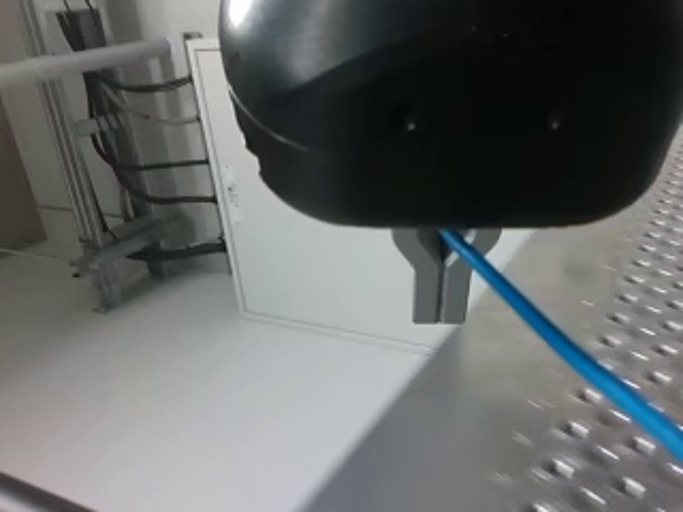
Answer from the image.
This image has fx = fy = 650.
The spot at pixel (50,306) lies at roughly 1.96 m from the camera.
The spot at pixel (585,389) lies at roughly 0.22 m from the camera.
The spot at pixel (28,116) lies at roughly 2.25 m from the camera.
The spot at pixel (45,141) lies at roughly 2.26 m from the camera.
The spot at pixel (193,261) lies at roughly 2.08 m from the camera.
The spot at pixel (161,158) lies at roughly 1.92 m from the camera.
By my estimate, the spot at pixel (671,338) is 0.25 m from the camera.
The spot at pixel (193,261) and the spot at pixel (28,116) sit about 0.76 m from each other.
